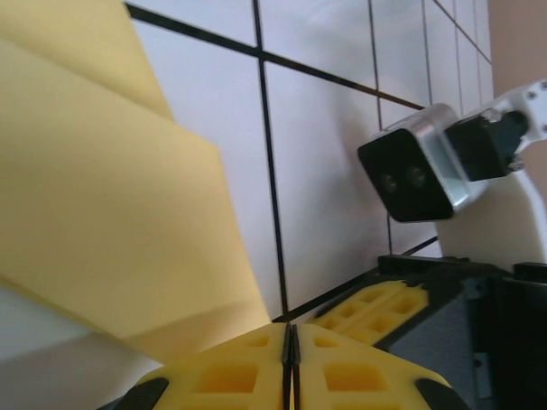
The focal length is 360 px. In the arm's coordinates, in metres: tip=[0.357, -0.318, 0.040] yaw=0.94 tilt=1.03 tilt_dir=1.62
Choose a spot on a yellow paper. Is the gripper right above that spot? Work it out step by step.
Yellow paper: at (119, 232)
Where the gripper would land: (219, 325)
Gap right in the image: about -0.033 m
Gap up in the image: about 0.028 m
Image right, in the arm's axes = (cos(yaw), sin(yaw)) = (cos(0.94), sin(0.94)) = (0.590, 0.808)
Image up, in the arm's axes = (-sin(yaw), cos(yaw)) = (-0.808, 0.590)
Move = gap right * image right + gap up * image up = -0.033 * (0.590, 0.808) + 0.028 * (-0.808, 0.590) = (-0.042, -0.010) m
New position = tip + move = (0.357, -0.318) + (-0.042, -0.010) = (0.315, -0.328) m
Length of the move = sqrt((-0.042)^2 + (-0.010)^2) = 0.043 m
Lined up (within 0.02 m)? 0.043 >= 0.02, so no
